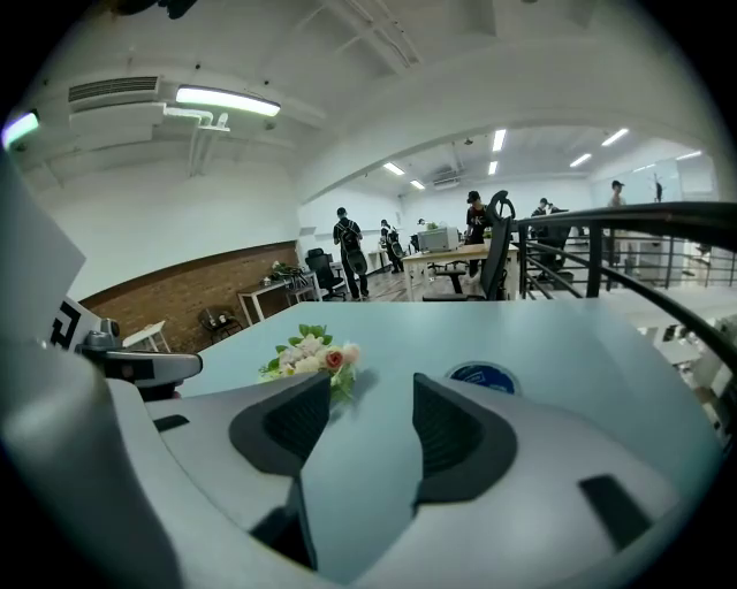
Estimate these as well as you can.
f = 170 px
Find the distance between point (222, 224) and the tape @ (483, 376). Just about 3.36 m.
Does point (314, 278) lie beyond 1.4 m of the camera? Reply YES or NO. YES
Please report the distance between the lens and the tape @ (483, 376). That's 0.19 m.
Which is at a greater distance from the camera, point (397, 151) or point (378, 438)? That would be point (397, 151).
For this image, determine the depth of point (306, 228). That's 3.37 m.
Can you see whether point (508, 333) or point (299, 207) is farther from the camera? Point (299, 207) is further.
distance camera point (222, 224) Maybe 2.17 m.
